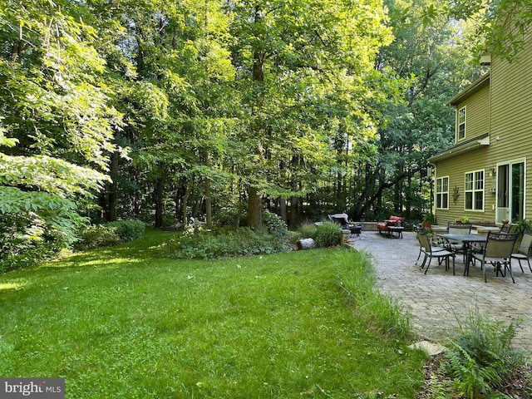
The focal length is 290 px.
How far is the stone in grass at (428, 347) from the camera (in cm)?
289.6
